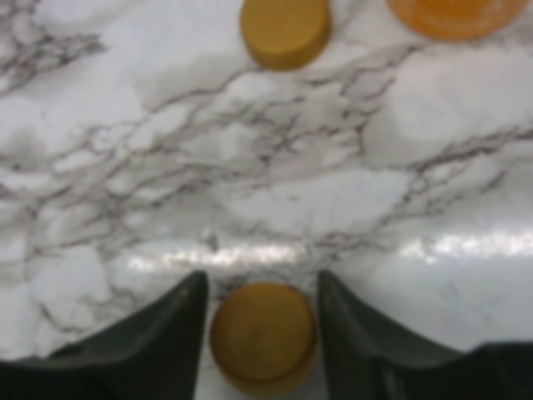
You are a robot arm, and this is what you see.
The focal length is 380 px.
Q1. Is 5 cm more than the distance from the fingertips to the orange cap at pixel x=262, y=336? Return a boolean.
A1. true

